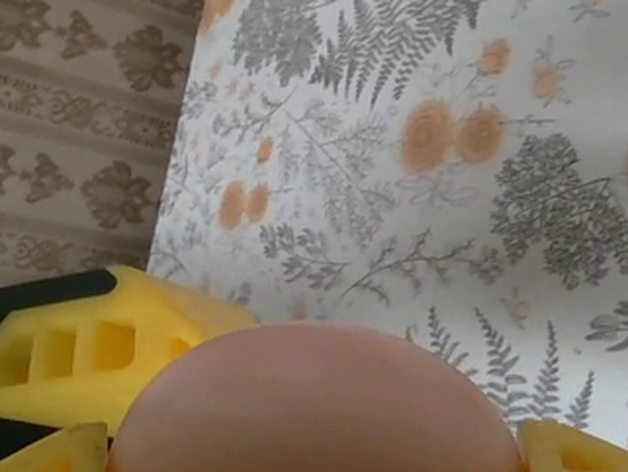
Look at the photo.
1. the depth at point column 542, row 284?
Along the camera's viewing axis, point column 542, row 284 is 32.8 cm out.
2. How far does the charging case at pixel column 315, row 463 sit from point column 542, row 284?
The vector from point column 542, row 284 to the charging case at pixel column 315, row 463 has a length of 27.0 cm.
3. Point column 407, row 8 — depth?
The distance between the camera and point column 407, row 8 comes out to 44.0 cm.
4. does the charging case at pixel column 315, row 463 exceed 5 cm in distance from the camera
yep
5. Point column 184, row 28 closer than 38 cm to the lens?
nope
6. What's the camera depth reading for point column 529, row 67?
Seen from the camera, point column 529, row 67 lies at a depth of 35.4 cm.
